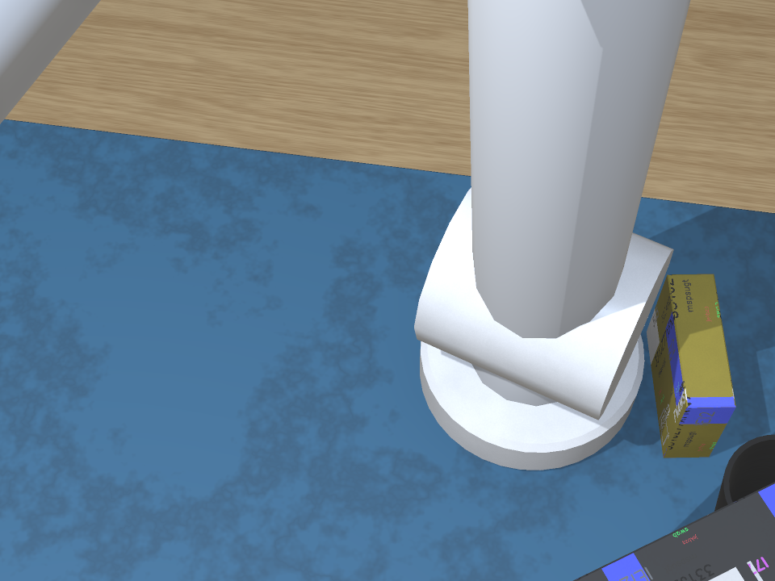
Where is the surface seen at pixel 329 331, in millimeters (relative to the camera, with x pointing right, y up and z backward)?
(-37, -26, -857)

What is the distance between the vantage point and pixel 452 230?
72.0 centimetres

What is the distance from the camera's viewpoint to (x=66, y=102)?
2.052 meters

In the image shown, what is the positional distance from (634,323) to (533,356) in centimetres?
5.8

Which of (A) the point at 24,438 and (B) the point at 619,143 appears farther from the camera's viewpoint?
(A) the point at 24,438

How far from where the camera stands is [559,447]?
0.782m

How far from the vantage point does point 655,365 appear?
0.830 meters

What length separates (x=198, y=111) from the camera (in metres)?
2.044

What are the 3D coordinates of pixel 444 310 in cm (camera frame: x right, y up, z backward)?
(3.1, -1.1, -72.6)

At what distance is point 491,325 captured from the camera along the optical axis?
71.9 cm

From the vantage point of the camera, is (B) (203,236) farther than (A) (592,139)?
Yes

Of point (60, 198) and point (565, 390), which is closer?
point (565, 390)

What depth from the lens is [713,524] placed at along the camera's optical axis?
18.96 inches

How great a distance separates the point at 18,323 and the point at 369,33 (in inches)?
53.22

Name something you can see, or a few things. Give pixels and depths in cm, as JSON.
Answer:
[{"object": "box", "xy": [689, 366], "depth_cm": 76.2}]

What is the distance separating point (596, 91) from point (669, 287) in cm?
33.8

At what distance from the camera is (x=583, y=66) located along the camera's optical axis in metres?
0.457

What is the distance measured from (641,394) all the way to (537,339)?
152mm
